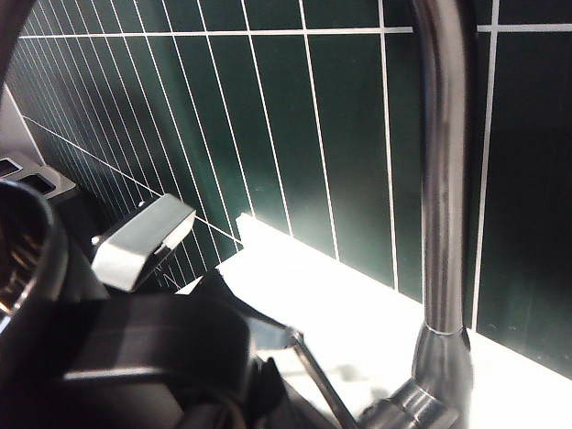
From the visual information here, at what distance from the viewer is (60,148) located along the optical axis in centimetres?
129.4

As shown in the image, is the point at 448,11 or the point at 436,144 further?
the point at 436,144

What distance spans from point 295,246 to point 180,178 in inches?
11.61

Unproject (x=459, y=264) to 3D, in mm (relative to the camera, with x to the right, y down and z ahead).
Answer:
(93, 27, 223)

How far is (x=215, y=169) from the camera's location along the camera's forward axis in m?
0.58

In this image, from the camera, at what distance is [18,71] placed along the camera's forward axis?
4.126 ft

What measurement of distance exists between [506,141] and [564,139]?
0.03m

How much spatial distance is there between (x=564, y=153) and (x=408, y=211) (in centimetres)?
12.7

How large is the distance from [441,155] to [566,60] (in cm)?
8.9

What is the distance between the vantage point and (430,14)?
0.15 m

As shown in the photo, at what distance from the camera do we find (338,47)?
0.32 metres

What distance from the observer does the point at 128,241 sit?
8.60 inches

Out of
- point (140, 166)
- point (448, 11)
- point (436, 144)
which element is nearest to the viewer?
point (448, 11)

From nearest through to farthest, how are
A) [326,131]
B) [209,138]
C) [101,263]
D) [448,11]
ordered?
[448,11] < [101,263] < [326,131] < [209,138]

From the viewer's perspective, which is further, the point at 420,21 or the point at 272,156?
the point at 272,156

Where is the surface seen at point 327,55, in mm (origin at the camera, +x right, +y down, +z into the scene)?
(33, -126, 329)

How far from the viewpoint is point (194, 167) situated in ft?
2.09

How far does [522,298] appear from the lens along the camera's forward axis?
0.971ft

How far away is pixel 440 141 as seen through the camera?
0.614ft

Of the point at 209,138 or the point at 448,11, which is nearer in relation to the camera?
the point at 448,11

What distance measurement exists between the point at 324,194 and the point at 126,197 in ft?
2.37

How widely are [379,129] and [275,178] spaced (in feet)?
0.58

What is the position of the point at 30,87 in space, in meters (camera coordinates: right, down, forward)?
(-0.744, -0.371, 1.229)
